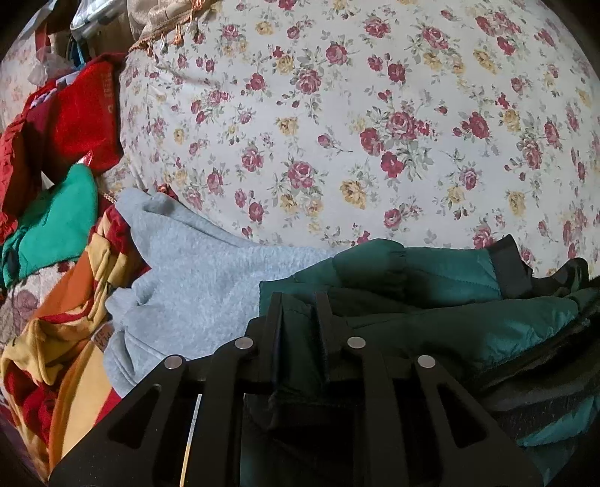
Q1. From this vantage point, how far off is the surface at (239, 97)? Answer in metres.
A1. 0.250 metres from the camera.

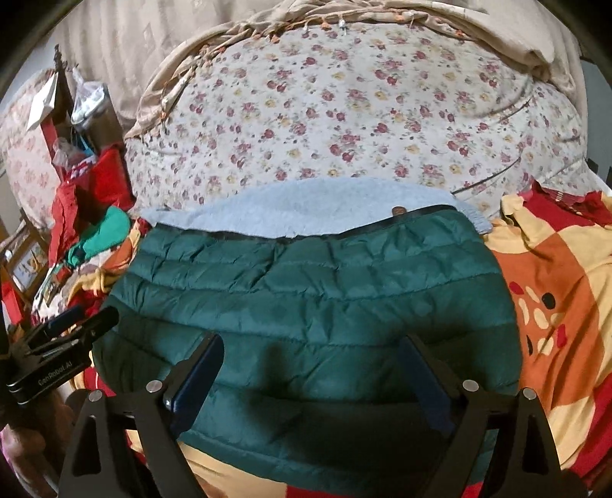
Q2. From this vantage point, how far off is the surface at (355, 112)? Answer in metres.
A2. 0.417 metres from the camera.

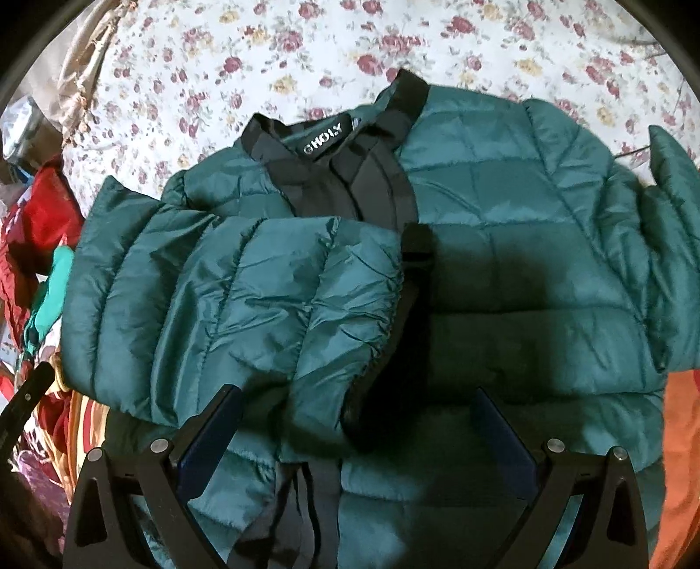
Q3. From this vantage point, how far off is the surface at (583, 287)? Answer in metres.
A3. 0.107 metres from the camera.

